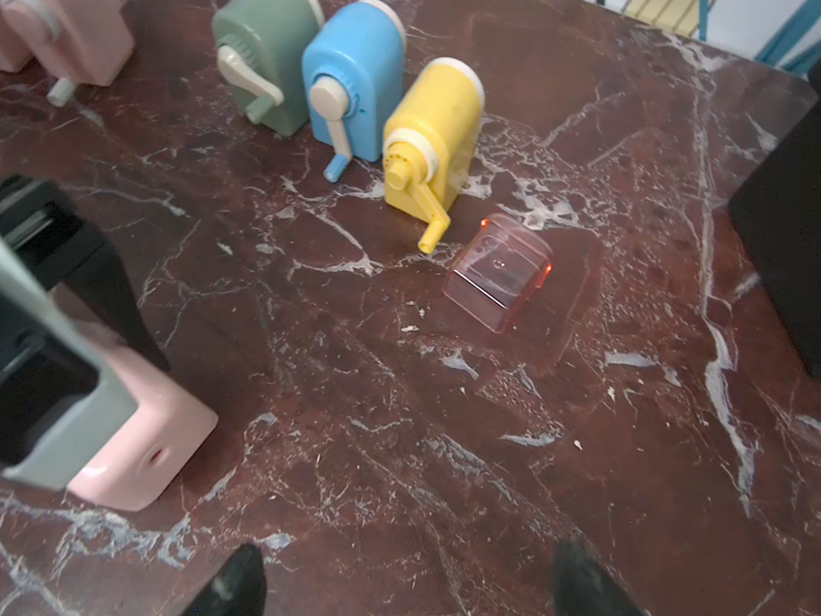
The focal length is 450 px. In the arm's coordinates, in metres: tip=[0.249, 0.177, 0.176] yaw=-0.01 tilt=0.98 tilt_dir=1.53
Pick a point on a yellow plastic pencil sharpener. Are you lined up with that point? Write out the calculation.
Yellow plastic pencil sharpener: at (431, 146)
Spot straight below the gripper: (391, 575)
Error right in the image ~ 0.015 m
Error up in the image ~ 0.208 m
Image right, in the arm's axes = (cos(yaw), sin(yaw)) = (cos(-0.01), sin(-0.01)) = (1.000, -0.010)
Image up, in the arm's axes = (-sin(yaw), cos(yaw)) = (0.010, 1.000)
Move = error right * image right + error up * image up = 0.015 * (1.000, -0.010) + 0.208 * (0.010, 1.000) = (0.017, 0.208) m
Goal = tip + move = (0.249, 0.177) + (0.017, 0.208) = (0.266, 0.385) m
Distance to move = sqrt(0.017**2 + 0.208**2) = 0.209 m
Lined up (within 0.02 m)? 0.209 >= 0.02, so no
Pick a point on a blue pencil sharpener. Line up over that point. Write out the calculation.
Blue pencil sharpener: at (356, 70)
Spot straight below the gripper: (391, 575)
Error right in the image ~ -0.033 m
Error up in the image ~ 0.266 m
Image right, in the arm's axes = (cos(yaw), sin(yaw)) = (cos(-0.01), sin(-0.01)) = (1.000, -0.010)
Image up, in the arm's axes = (-sin(yaw), cos(yaw)) = (0.010, 1.000)
Move = error right * image right + error up * image up = -0.033 * (1.000, -0.010) + 0.266 * (0.010, 1.000) = (-0.030, 0.266) m
Goal = tip + move = (0.249, 0.177) + (-0.030, 0.266) = (0.219, 0.443) m
Distance to move = sqrt((-0.030)**2 + 0.266**2) = 0.268 m
Lined up already (within 0.02 m)? 0.268 >= 0.02, so no
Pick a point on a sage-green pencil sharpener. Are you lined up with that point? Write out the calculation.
Sage-green pencil sharpener: at (267, 44)
Spot straight below the gripper: (391, 575)
Error right in the image ~ -0.095 m
Error up in the image ~ 0.289 m
Image right, in the arm's axes = (cos(yaw), sin(yaw)) = (cos(-0.01), sin(-0.01)) = (1.000, -0.010)
Image up, in the arm's axes = (-sin(yaw), cos(yaw)) = (0.010, 1.000)
Move = error right * image right + error up * image up = -0.095 * (1.000, -0.010) + 0.289 * (0.010, 1.000) = (-0.092, 0.290) m
Goal = tip + move = (0.249, 0.177) + (-0.092, 0.290) = (0.157, 0.467) m
Distance to move = sqrt((-0.092)**2 + 0.290**2) = 0.304 m
Lined up (within 0.02 m)? 0.304 >= 0.02, so no
